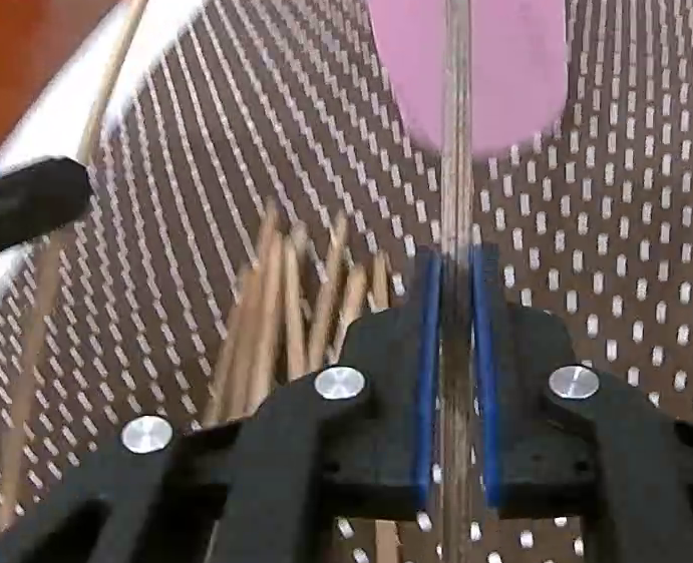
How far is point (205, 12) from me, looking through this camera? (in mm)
about 364 millimeters
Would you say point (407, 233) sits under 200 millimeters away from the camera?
no
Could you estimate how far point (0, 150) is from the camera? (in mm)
about 349 millimeters
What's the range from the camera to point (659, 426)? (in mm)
about 72 millimeters
